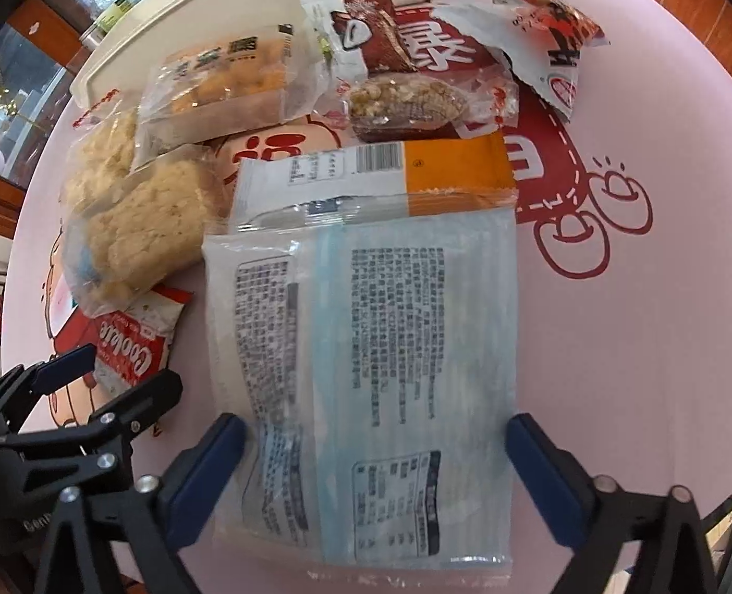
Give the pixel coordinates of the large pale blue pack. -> <369, 382>
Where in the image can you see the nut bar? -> <405, 101>
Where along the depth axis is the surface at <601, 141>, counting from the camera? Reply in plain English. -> In camera coordinates, the surface at <601, 141> has a depth of 4.9 in.
